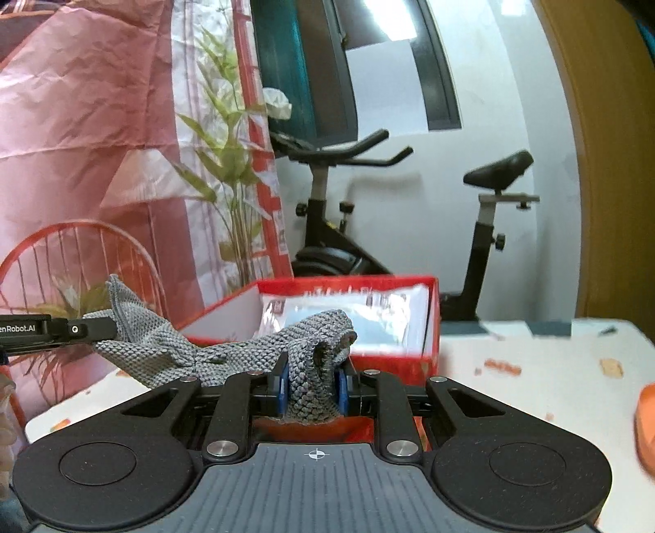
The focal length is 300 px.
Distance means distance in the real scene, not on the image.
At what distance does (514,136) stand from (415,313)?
1021 millimetres

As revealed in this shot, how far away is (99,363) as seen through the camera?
48.3 centimetres

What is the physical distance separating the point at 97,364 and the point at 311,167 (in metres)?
0.906

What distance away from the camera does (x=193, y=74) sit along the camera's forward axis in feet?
2.089

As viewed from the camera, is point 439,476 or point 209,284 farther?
point 209,284

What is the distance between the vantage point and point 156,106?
0.561m

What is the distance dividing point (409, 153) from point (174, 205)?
33.64 inches

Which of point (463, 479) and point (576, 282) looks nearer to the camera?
point (463, 479)

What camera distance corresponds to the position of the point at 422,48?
3.412ft

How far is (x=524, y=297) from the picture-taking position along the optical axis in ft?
3.465

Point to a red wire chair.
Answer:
(82,254)

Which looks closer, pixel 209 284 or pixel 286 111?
pixel 209 284

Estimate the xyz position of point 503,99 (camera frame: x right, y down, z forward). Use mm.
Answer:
(746, -733, 856)

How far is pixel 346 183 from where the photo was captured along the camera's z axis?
1.289m

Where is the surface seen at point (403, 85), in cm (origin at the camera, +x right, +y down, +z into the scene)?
(41.7, -92.9, 114.8)

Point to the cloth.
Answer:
(311, 361)

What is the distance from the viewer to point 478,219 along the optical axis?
0.834 m

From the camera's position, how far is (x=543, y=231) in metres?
0.871

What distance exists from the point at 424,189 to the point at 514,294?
577 millimetres
